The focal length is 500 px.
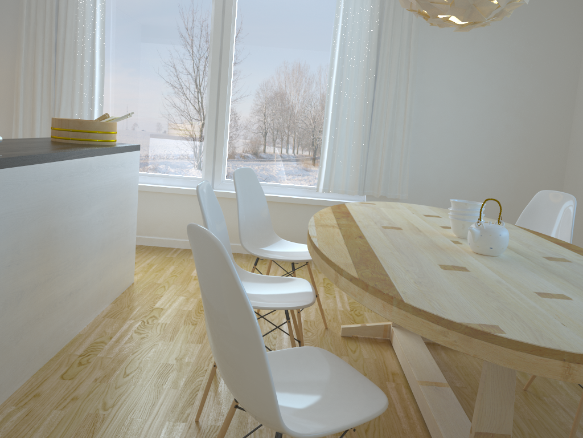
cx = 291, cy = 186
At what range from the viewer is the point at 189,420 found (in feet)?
6.35

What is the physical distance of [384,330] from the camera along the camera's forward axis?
2.84 meters

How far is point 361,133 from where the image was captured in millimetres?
4237

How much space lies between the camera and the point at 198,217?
4473mm

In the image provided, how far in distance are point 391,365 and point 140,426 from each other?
1.25 meters

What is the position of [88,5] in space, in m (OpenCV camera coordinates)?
(-1.70, -1.51, 4.21)

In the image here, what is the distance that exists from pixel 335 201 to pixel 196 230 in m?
3.28

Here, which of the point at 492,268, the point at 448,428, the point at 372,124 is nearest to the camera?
the point at 492,268

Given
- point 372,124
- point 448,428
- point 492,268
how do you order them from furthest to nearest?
point 372,124 > point 448,428 > point 492,268

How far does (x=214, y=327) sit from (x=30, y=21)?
4.05 metres

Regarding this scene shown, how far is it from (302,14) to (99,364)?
10.6 feet

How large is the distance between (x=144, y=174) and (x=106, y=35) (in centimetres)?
126

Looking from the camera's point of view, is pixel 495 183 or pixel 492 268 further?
pixel 495 183

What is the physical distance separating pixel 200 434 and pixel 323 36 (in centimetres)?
340

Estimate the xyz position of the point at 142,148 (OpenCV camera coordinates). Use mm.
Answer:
(-1336, -344, 4504)

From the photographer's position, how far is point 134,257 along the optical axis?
3443 millimetres

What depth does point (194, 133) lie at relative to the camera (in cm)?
448

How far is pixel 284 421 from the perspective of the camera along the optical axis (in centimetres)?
117

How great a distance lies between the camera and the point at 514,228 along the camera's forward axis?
2.56m

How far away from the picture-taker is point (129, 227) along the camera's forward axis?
3.29 metres

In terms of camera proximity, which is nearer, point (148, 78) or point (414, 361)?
point (414, 361)

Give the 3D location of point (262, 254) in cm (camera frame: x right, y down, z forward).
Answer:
(-16, 36, 270)

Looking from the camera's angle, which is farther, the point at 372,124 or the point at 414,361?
the point at 372,124
